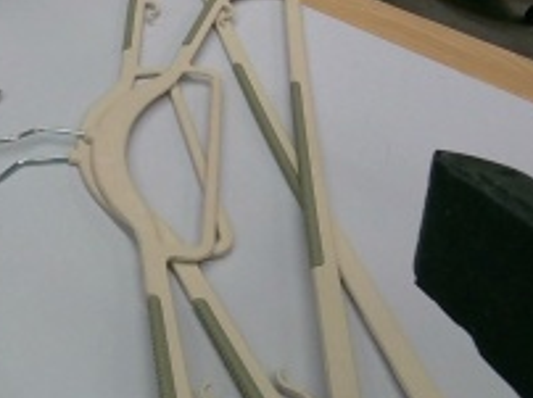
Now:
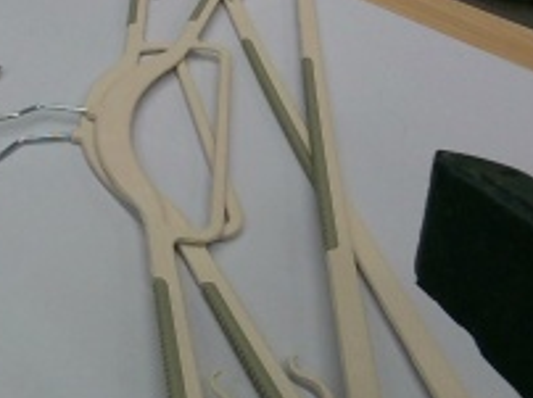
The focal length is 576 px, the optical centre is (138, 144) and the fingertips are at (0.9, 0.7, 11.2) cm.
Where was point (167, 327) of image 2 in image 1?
[160, 341]
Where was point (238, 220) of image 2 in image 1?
[229, 238]
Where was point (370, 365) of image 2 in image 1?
[354, 377]
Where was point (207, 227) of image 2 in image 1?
[198, 246]
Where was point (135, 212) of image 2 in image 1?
[130, 231]
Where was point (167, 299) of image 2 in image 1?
[160, 314]
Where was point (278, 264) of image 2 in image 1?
[266, 281]
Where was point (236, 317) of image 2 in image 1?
[226, 332]
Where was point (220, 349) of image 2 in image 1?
[211, 362]
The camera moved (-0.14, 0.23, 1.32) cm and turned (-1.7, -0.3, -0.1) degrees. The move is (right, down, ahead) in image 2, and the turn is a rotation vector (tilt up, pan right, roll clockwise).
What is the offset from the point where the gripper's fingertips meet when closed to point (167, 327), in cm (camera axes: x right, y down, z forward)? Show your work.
Same point in image 1: (160, 341)
Lens distortion: small
Corrected for the turn = (160, 341) rotated by (1.7, 0.3, 0.1) degrees = (162, 322)
Disparity in x = 162 - 167 = -5 px, too small to triangulate
Depth by eye ~ 22.7 cm
Right of the camera = (x - centre x) * depth / focal length = (167 - 138) * 22.7 / 576 = 1.1 cm
Down from the camera = (y - centre y) * depth / focal length = (327 - 144) * 22.7 / 576 = 7.2 cm
Offset = (right, down, depth) - fingertips = (1.1, 7.2, 22.7) - (0.9, 0.7, 11.2) = (0.2, 6.5, 11.5) cm
If I closed now, would that point be between the fingertips? no
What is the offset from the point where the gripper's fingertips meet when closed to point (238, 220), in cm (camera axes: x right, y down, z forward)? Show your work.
Same point in image 1: (229, 238)
Lens distortion: small
Corrected for the turn = (229, 238) rotated by (1.7, 0.3, 0.1) degrees = (232, 221)
Disparity in x = 232 - 238 = -6 px, too small to triangulate
Depth by eye ~ 27.2 cm
Right of the camera = (x - centre x) * depth / focal length = (238 - 138) * 27.2 / 576 = 4.7 cm
Down from the camera = (y - centre y) * depth / focal length = (220 - 144) * 27.2 / 576 = 3.6 cm
Offset = (right, down, depth) - fingertips = (4.7, 3.6, 27.2) - (0.9, 0.7, 11.2) = (3.8, 2.9, 16.0) cm
If I closed now, would that point be between the fingertips? no
